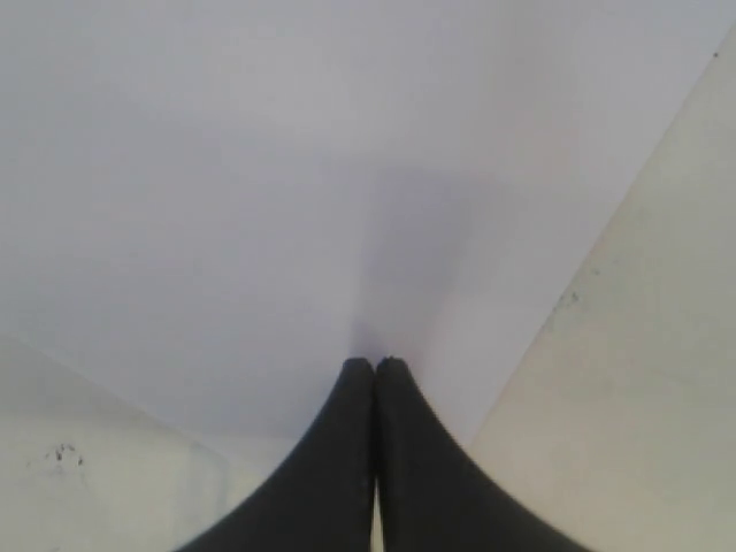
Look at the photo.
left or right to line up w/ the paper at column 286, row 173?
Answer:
Left
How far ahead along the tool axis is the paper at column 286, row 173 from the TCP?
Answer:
2.3 centimetres
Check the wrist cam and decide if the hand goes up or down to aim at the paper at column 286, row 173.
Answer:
Up
